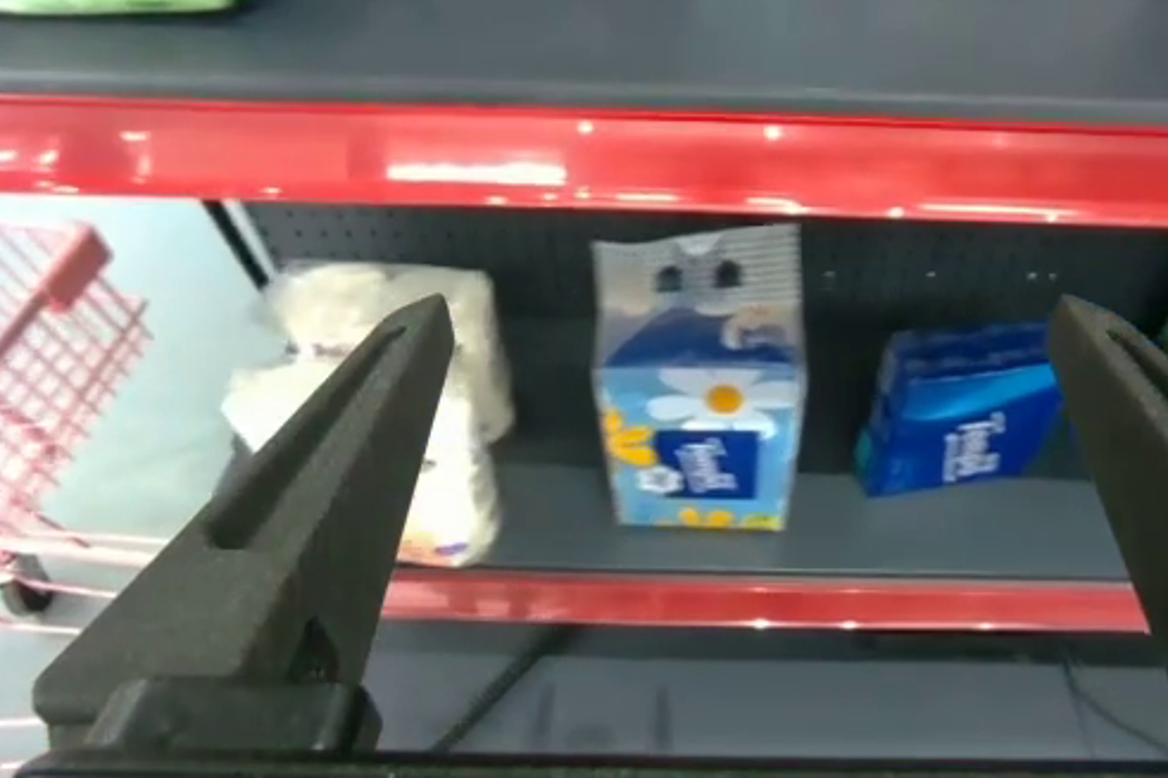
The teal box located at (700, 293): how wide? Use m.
0.135

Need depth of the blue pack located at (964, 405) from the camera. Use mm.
586

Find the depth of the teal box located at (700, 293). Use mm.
521

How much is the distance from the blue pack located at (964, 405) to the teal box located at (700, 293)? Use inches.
8.7

